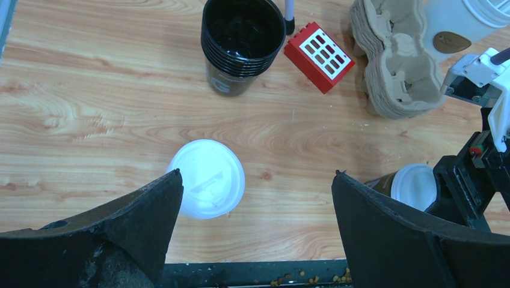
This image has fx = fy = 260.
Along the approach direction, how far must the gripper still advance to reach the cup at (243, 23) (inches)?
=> 9 inches
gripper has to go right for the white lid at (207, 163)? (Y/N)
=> N
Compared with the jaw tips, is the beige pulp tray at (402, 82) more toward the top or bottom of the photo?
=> top
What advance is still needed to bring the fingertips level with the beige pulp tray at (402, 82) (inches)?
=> 11 inches
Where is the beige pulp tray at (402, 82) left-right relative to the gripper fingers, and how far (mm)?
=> right: 234 millimetres
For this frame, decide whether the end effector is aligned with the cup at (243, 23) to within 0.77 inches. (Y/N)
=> N
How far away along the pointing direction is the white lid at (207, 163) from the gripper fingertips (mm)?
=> 101 millimetres
